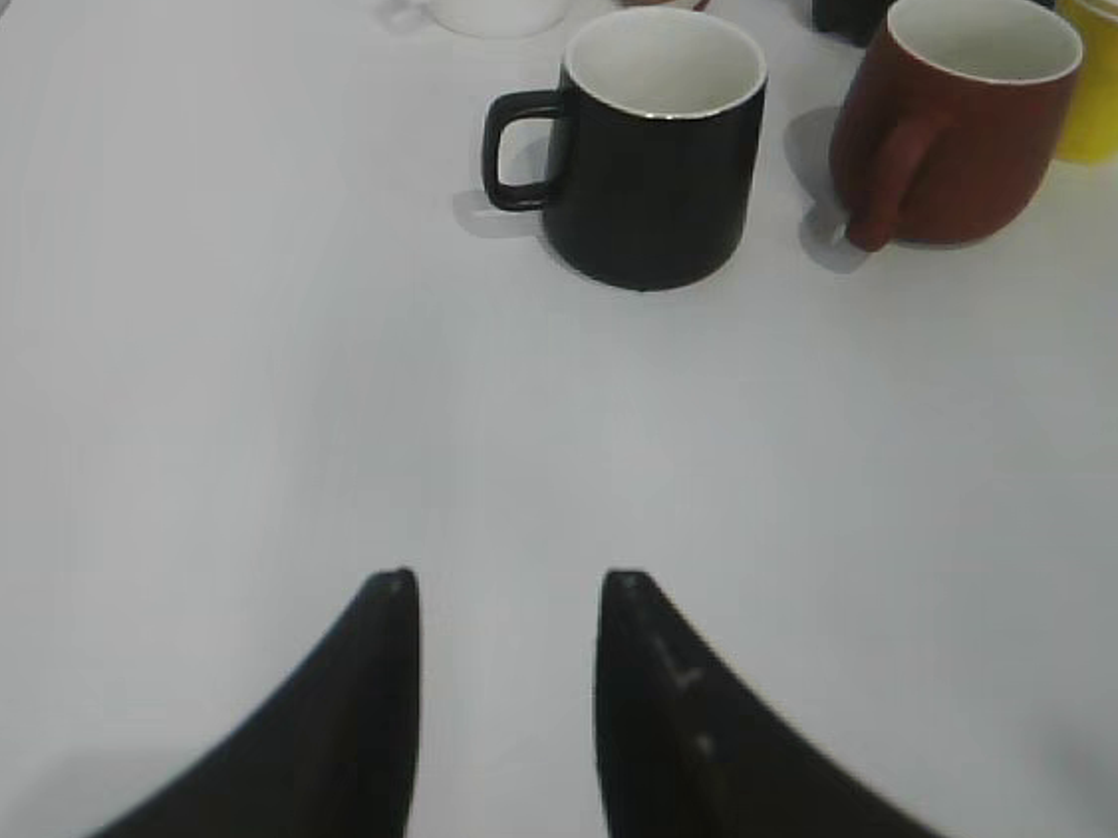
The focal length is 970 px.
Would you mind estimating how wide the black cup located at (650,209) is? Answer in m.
0.108
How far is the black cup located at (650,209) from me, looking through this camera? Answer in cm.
38.1
